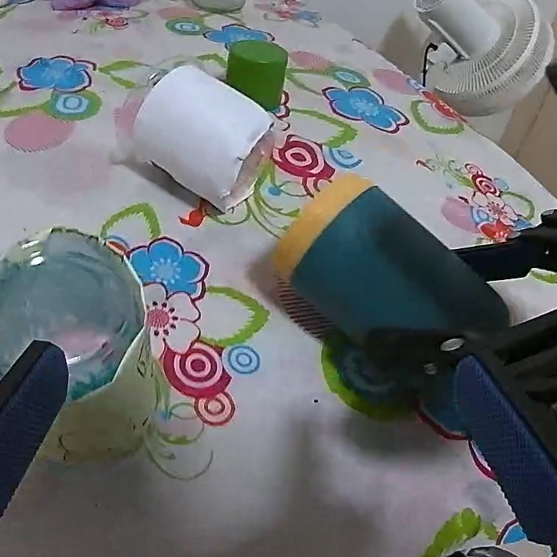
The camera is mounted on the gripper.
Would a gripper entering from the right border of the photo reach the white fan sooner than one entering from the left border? yes
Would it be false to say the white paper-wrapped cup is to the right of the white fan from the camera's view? yes
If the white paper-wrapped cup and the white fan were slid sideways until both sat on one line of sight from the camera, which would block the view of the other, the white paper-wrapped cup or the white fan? the white paper-wrapped cup
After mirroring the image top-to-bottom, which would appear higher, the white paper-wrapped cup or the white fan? the white paper-wrapped cup
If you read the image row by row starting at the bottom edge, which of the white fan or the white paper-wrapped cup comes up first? the white paper-wrapped cup
